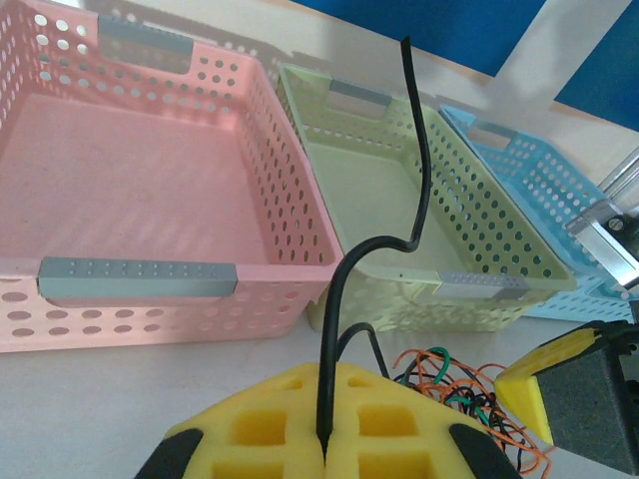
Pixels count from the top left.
the depth move for the grey strip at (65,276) to reach the blue basket at (542,182), relative to the camera, is farther
Which way the grey strip moves to reach the pale green basket at (369,169), left or right in the image: right.
versus the grey strip, the pale green basket at (369,169) in camera depth: farther
